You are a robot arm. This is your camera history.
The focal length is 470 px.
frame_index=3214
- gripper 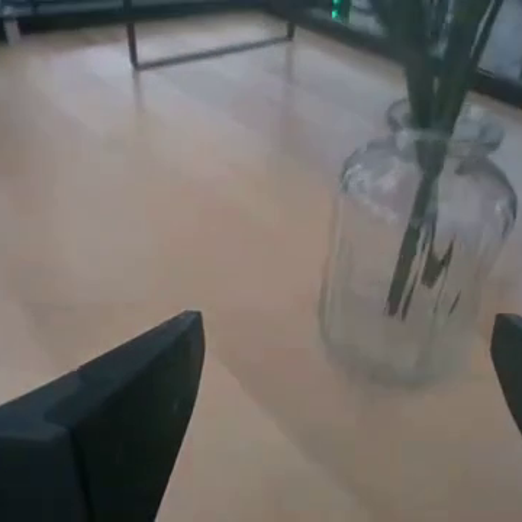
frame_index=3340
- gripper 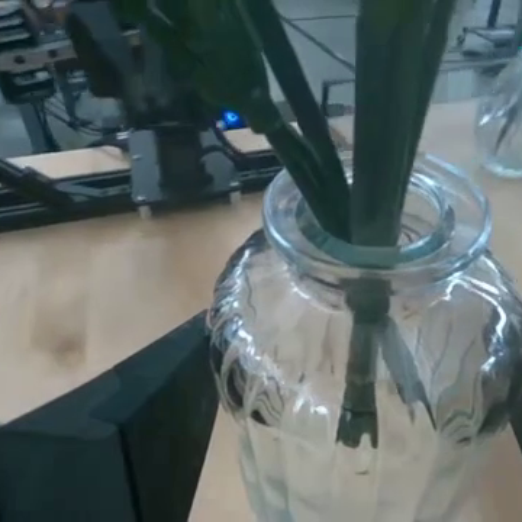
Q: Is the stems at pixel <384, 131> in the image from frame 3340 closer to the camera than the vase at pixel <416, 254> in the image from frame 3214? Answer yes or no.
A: Yes.
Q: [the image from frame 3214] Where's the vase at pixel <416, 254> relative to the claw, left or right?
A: Right.
